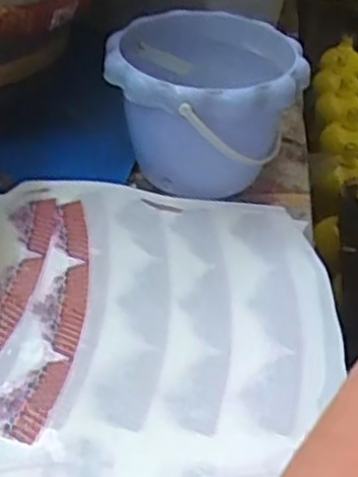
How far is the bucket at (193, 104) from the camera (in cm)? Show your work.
Edge pixels: (102, 74), (310, 74)
Real size ≈ 17.3 cm
Size in pixels = 310 - 102 = 208 px
Focal length ≈ 750 px
Distance = focal length * real size / size in pixels = 750 * 17.3 / 208 = 62.4 cm
